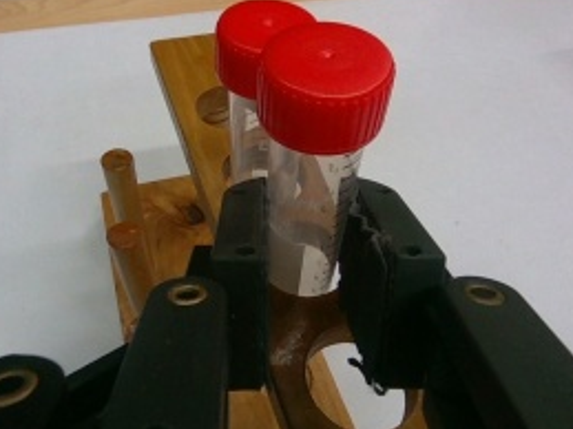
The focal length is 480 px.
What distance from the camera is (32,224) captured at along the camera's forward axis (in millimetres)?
217

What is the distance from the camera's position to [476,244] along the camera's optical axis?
23.6 cm

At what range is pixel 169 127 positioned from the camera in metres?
0.268

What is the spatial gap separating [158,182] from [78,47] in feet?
0.496

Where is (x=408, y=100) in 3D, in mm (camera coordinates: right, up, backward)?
(76, 72, -305)

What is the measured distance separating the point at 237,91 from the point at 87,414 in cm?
5.6

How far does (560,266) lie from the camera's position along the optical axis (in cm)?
23.2

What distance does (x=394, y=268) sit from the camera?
0.077 m

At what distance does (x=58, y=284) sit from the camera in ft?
0.653

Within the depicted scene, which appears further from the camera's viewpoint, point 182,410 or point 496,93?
point 496,93

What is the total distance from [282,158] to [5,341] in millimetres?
163

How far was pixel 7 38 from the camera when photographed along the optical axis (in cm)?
30.8

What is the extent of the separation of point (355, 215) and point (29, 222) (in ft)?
0.599

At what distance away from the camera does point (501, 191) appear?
26.0 cm

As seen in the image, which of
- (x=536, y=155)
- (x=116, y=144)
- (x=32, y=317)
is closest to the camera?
(x=32, y=317)

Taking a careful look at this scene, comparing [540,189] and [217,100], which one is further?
[540,189]

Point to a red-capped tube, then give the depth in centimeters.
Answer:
[321,160], 7.3 centimeters

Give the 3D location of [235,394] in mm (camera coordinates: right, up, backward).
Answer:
(-17, -61, -162)
